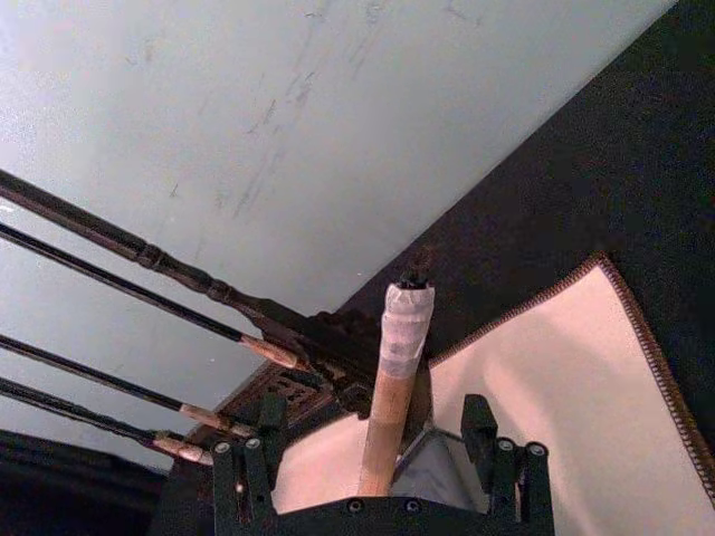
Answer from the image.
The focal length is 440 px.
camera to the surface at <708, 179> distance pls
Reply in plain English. The distance between the lens and the surface at <708, 179> is 20.7 cm.
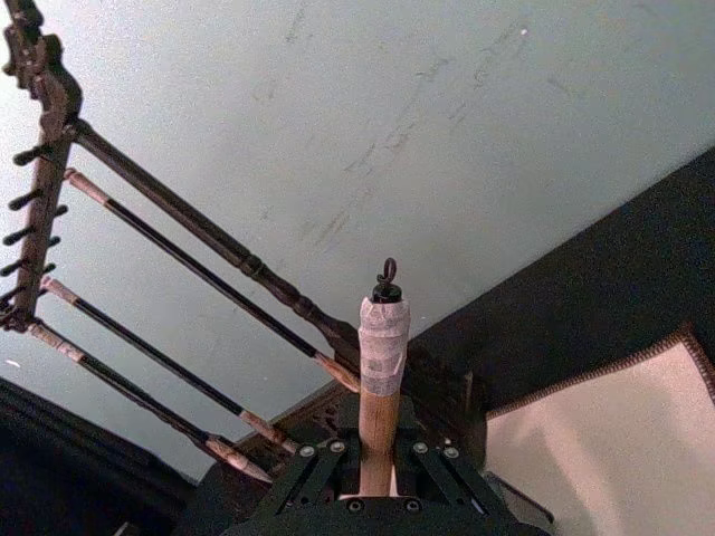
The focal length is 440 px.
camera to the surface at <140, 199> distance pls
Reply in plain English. The distance between the lens and the surface at <140, 199> is 50.2 cm.
